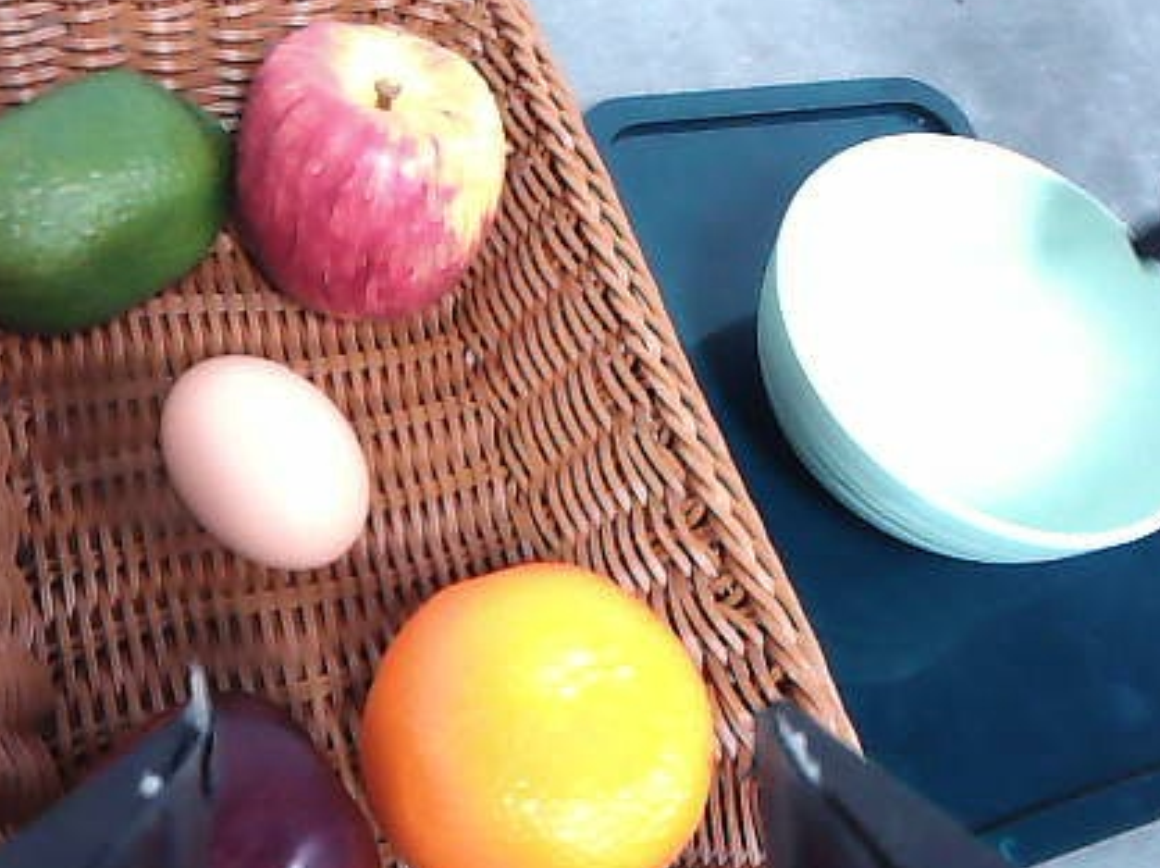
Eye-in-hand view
> If this photo were rotated 180 degrees, which side of the egg at [262, 456] would the green bumpy fruit at [84, 201] be on: right or left?
1: left 2: right
2
> Suppose the red apple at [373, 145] and the green bumpy fruit at [84, 201] swapped positions. From the camera's view, which side of the red apple would the green bumpy fruit at [84, 201] sit on, right or left?
1: left 2: right
2
> A pointer held at the orange at [539, 747] should indicate the egg at [262, 456]. Which way in the image does it aim horizontally, left or right?
1: left 2: right
1
> From which side should air be blown at the red apple to move it toward the photo's middle, left or right?
1: right 2: left
2
